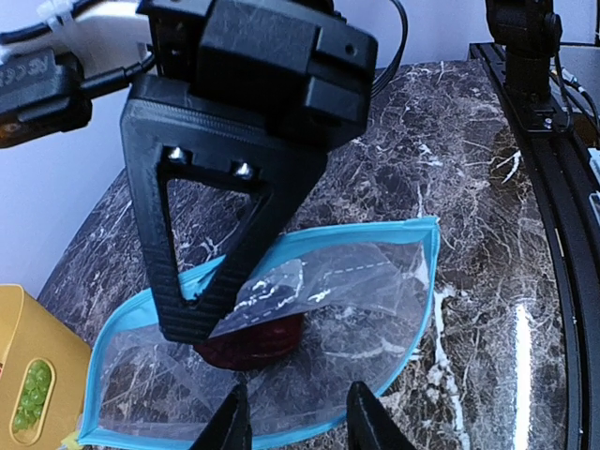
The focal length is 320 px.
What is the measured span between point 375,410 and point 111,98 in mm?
777

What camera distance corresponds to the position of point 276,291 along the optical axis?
0.120 m

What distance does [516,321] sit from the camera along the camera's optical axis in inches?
7.30

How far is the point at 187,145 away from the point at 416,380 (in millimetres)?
200

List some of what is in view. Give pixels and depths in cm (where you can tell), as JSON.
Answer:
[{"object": "bag", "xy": [375, 309]}, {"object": "black rail", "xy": [562, 187], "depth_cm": 23.1}, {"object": "dark maroon fruit", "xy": [253, 342]}]

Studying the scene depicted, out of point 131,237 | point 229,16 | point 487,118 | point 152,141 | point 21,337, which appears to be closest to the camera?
point 229,16

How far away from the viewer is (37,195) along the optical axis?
0.470 metres

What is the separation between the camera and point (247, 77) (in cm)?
7.4

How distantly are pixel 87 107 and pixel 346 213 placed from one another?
0.254 metres

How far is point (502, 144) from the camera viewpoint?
0.965ft

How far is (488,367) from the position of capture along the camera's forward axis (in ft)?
0.574

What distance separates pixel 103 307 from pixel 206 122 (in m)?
0.367

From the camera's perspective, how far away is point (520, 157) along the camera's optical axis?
27.3 centimetres

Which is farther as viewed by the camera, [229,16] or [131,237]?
[131,237]

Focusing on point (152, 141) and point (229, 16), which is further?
point (152, 141)

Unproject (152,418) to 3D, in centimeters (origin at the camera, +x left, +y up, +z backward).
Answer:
(12.5, -17.2, -23.3)

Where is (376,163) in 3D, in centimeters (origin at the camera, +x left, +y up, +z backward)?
(-9.4, 7.0, -34.7)

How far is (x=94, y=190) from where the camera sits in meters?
0.589
